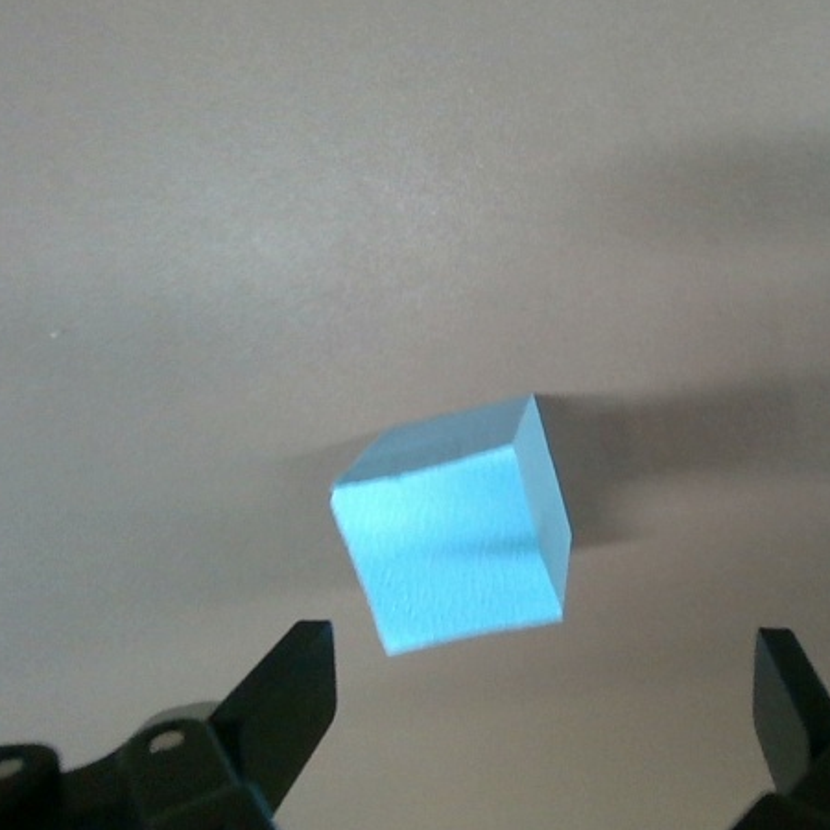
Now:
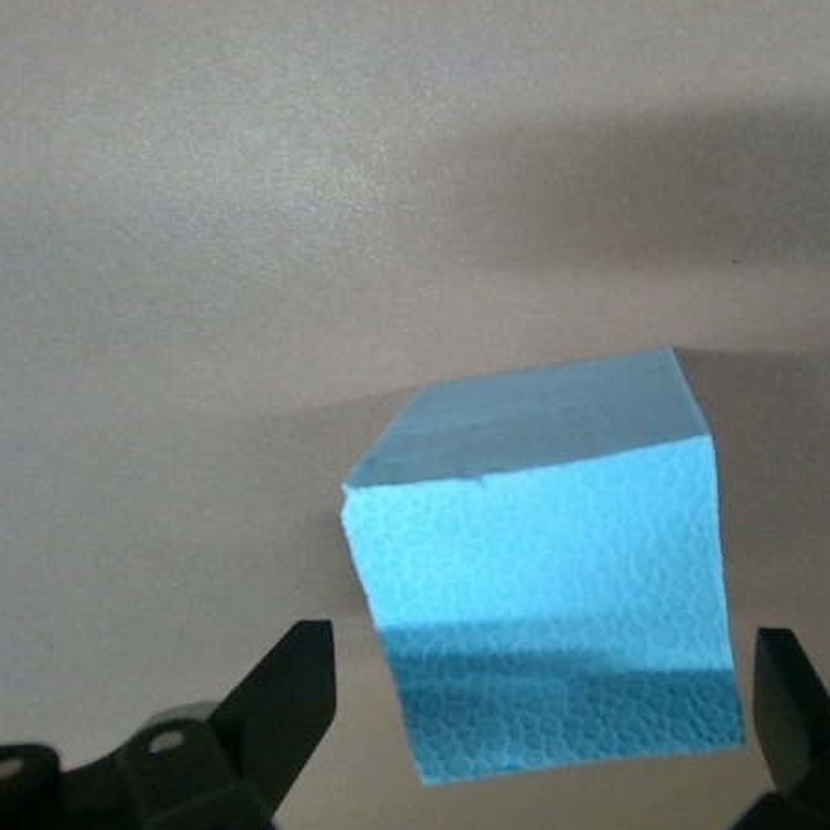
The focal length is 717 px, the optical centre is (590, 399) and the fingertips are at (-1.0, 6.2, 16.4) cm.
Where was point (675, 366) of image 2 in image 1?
[532, 405]
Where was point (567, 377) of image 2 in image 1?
[467, 417]
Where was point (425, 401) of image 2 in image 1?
[380, 437]
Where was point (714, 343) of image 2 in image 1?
[560, 390]
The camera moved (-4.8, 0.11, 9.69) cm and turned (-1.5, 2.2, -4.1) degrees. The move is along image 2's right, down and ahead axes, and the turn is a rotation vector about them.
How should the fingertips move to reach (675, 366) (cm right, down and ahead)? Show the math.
Match in image 1: (532, 405)
Lens distortion: small
Without the rotation = (532, 405) rotated by (1.5, -2.2, 4.1) degrees = (505, 381)
Disparity in x = 505 - 675 = -170 px
Pixels from centre = 505 - 590 = -85 px
Depth = (focal length · move right - pixels from centre · move ahead) / disparity = (717 · (-4.8) - (-85) · 9.69) / (-170) = (-3441.6 - (-823.65)) / (-170) = -2617.95 / (-170) = 15.4 cm
Right of the camera = (x - centre x) · depth / focal length = (675 - 590) · 15.4 / 717 = 1.8 cm
Down from the camera = (y - centre y) · depth / focal length = (366 - 399) · 15.4 / 717 = -0.7 cm
Offset = (right, down, depth) - fingertips = (1.8, -0.7, 15.4) - (-1.0, 6.2, 16.4) = (2.8, -6.9, -1.0) cm
Would closing now pinch that exact spot? no
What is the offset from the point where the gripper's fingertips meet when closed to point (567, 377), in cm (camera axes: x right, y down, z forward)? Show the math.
Match in image 1: (467, 417)
Lens distortion: small
Without the rotation = (467, 417) rotated by (1.5, -2.2, 4.1) degrees = (438, 388)
Disparity in x = 438 - 567 = -129 px
Pixels from centre = 438 - 590 = -152 px
Depth = (focal length · move right - pixels from centre · move ahead) / disparity = (717 · (-4.8) - (-152) · 9.69) / (-129) = (-3441.6 - (-1472.88)) / (-129) = -1968.72 / (-129) = 15.3 cm
Right of the camera = (x - centre x) · depth / focal length = (567 - 590) · 15.3 / 717 = -0.5 cm
Down from the camera = (y - centre y) · depth / focal length = (377 - 399) · 15.3 / 717 = -0.5 cm
Offset = (right, down, depth) - fingertips = (-0.5, -0.5, 15.3) - (-1.0, 6.2, 16.4) = (0.5, -6.7, -1.1) cm
Would closing now pinch that exact spot? no
